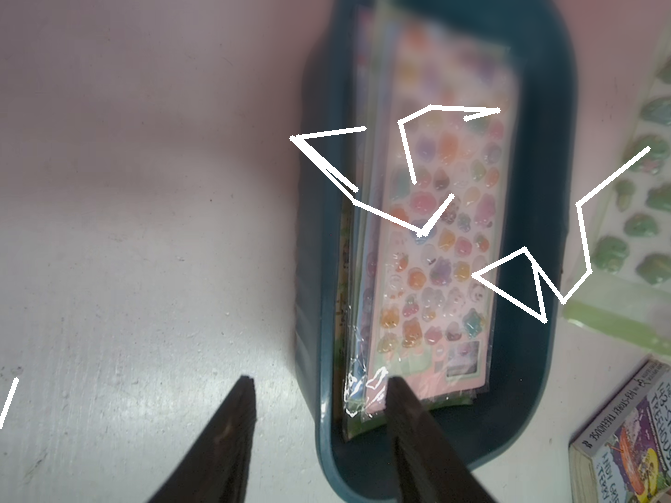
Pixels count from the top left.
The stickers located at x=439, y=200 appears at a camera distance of 0.182 m.
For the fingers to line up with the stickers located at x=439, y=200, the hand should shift 0.072 m right.
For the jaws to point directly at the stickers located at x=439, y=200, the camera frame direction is up.
